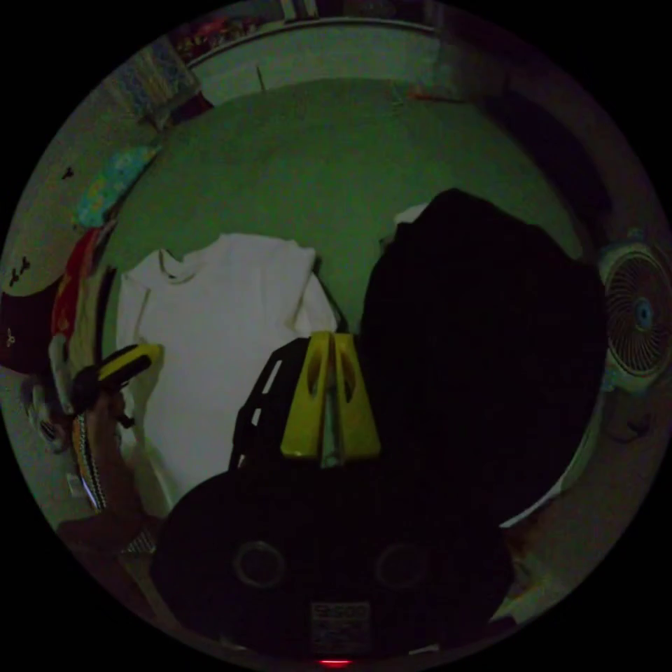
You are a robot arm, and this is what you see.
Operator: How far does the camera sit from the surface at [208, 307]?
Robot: It's 25.7 cm away.
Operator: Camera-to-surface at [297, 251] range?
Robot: Its depth is about 23.8 cm.
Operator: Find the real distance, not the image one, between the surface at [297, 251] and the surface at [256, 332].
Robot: The distance is about 12.0 cm.
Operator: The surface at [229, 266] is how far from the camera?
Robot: Looks like 25.5 cm.
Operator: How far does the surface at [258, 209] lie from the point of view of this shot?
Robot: 28.3 cm from the camera.
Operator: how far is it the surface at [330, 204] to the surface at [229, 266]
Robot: Somewhere around 18.7 cm.
